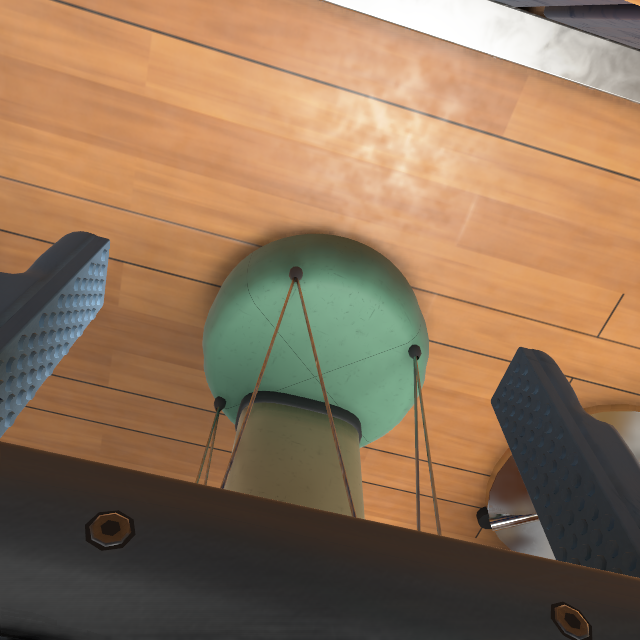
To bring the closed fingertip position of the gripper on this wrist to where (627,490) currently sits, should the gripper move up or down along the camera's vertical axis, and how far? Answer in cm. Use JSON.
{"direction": "down", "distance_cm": 3.1}

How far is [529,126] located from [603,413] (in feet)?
2.65

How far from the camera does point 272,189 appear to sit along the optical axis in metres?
1.28

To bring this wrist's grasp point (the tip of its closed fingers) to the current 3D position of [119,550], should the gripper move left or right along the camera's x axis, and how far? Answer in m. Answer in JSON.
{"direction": "left", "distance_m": 0.018}

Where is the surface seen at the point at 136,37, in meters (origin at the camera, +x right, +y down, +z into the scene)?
(-0.369, -0.568, 1.132)

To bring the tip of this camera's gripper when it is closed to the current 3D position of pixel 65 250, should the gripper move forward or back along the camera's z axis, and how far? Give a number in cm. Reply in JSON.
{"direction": "back", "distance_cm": 2.5}

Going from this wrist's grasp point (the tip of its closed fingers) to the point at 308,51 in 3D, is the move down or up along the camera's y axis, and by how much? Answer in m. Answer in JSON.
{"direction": "up", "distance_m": 0.545}

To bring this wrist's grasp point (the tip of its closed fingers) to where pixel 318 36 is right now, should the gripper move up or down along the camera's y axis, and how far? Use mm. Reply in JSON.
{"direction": "up", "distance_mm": 569}

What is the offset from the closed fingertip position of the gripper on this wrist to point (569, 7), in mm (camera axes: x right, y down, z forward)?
(402, -503, 750)

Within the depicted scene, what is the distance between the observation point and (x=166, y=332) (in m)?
1.46

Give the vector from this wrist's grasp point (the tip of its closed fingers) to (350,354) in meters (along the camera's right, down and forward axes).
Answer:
(0.068, 0.074, 1.074)

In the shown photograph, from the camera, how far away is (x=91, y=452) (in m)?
1.66

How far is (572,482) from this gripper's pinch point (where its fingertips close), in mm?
72

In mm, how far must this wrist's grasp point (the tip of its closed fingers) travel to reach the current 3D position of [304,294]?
1009

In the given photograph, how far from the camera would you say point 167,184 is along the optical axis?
4.181ft

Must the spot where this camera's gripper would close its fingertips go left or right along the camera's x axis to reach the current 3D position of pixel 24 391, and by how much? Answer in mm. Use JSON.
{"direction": "left", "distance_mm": 55}

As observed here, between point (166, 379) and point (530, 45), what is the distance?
116.4 cm

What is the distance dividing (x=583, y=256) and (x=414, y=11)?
683 millimetres

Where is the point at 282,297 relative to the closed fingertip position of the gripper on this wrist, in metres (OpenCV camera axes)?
(-0.076, -0.048, 1.011)

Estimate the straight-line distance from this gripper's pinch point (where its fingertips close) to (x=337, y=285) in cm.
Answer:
100.6
